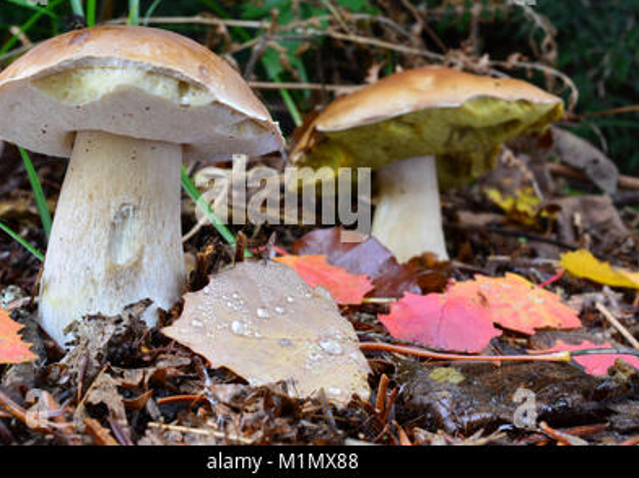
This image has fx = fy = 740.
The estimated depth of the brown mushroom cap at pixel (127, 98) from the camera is 228 millimeters.
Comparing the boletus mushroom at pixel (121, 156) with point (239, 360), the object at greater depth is the boletus mushroom at pixel (121, 156).
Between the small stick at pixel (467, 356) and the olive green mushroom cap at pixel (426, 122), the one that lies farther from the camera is the olive green mushroom cap.
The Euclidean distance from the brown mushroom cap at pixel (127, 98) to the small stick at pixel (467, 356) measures 142 millimeters.
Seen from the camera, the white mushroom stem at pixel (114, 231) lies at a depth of 268 millimeters.
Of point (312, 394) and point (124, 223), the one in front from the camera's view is point (312, 394).
